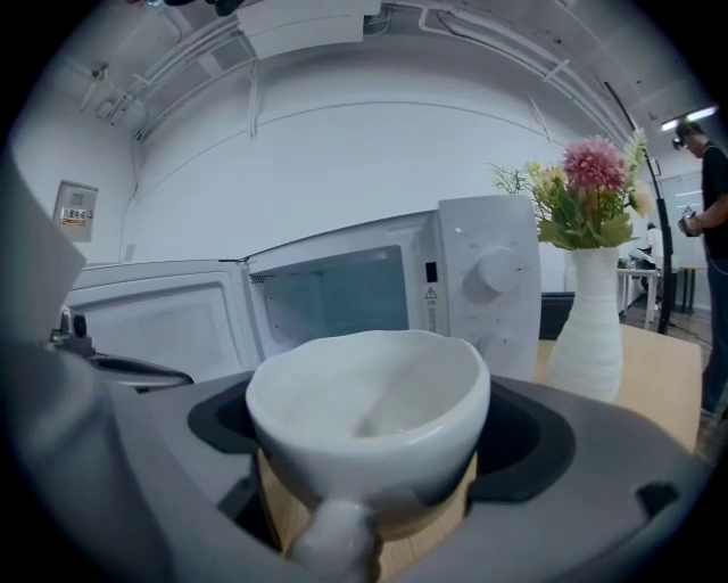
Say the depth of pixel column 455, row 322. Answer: 158 millimeters
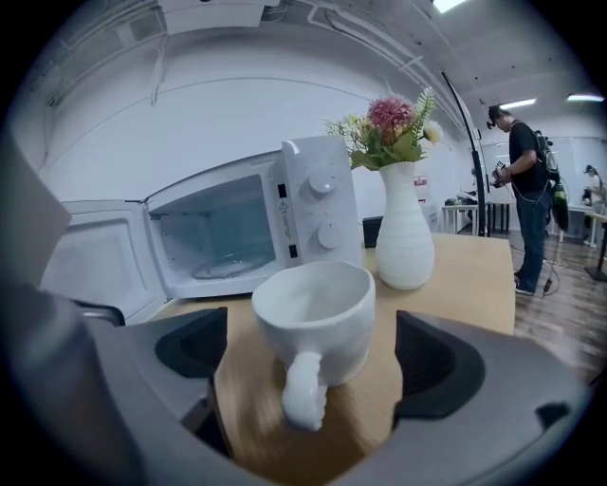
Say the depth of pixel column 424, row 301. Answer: 168 millimeters
